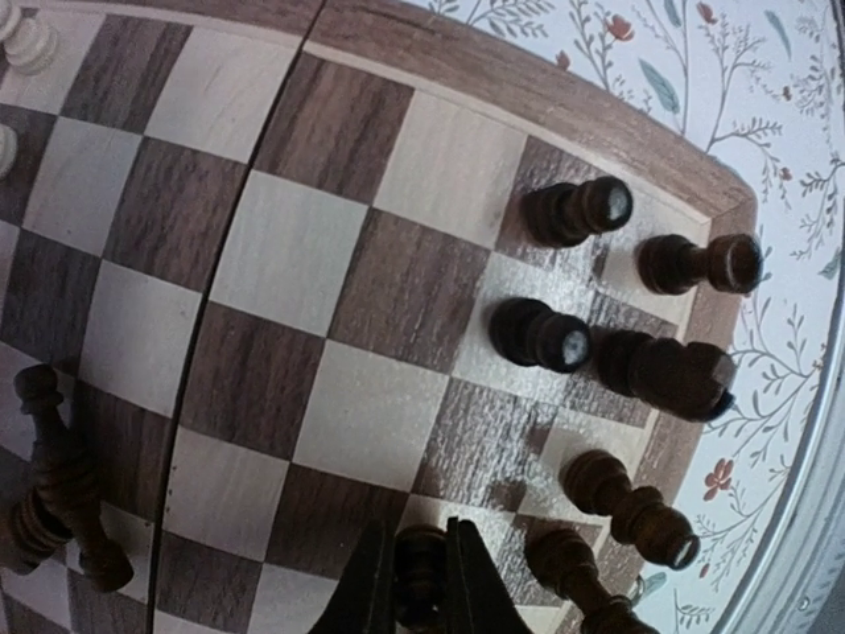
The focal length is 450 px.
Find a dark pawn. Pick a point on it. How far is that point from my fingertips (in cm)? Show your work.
Where the fingertips would meet: at (420, 538), depth: about 9.4 cm
Dark pawn: at (532, 336), depth: about 8.5 cm
Forward = object depth - fingertip depth = 8.5 - 9.4 = -0.9 cm
Right of the fingertips: about 2.2 cm
Down from the fingertips: about -4.7 cm
Distance = sqrt(forward^2 + right^2 + down^2) = sqrt((-0.9)^2 + 2.2^2 + (-4.7)^2) = 5.3 cm
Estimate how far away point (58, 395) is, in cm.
8.2
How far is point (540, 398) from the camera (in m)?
0.107
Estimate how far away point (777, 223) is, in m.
0.147
